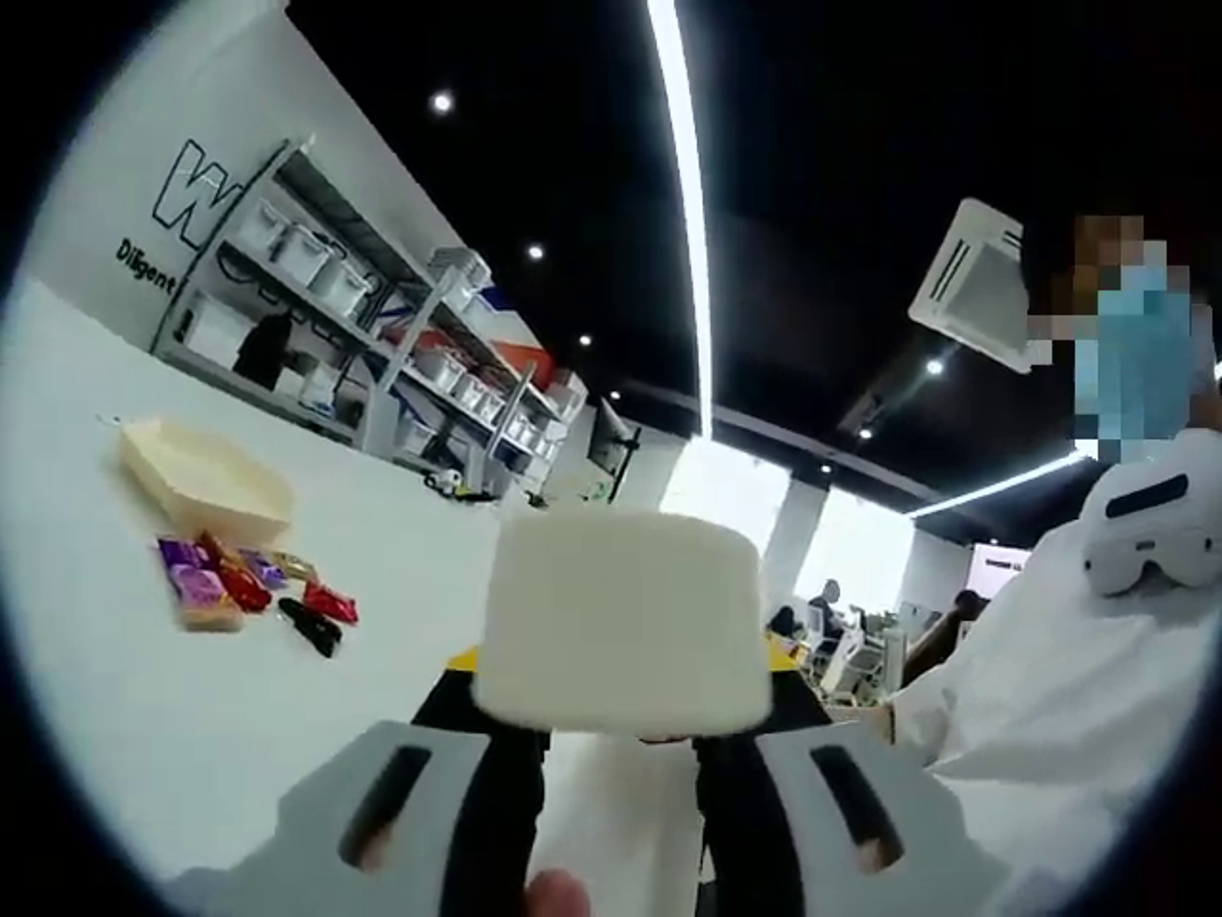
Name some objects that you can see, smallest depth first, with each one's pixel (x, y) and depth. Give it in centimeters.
black object: [319, 631]; 17.7 cm
red snack packet: [317, 597]; 21.3 cm
white storage bin: [337, 283]; 162.7 cm
metal shelf rack: [333, 327]; 190.8 cm
white storage bin: [440, 367]; 278.3 cm
white storage bin: [413, 436]; 278.7 cm
white storage bin: [468, 390]; 308.3 cm

